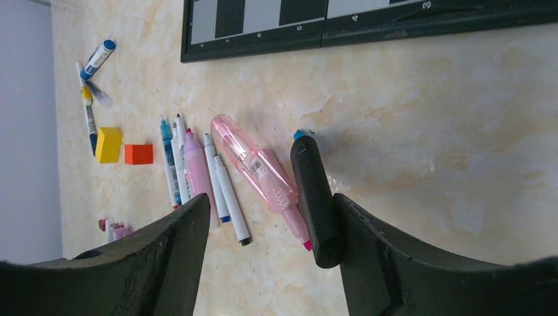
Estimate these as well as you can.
Prompt: Do we move right or left to line up with the black pen at (314, 197)?
Response: right

Prompt: 200 mm forward along the gripper axis — would that still leave it short of the red cube at (138, 154)?
Response: nope

Prompt: Am I to the right of the red cube at (138, 154), meaning I should slide left?
Response: yep

Prompt: How far away is the pink highlighter at (260, 168) from the hand's fingertips? Roughly is fine.
Response: 62 mm

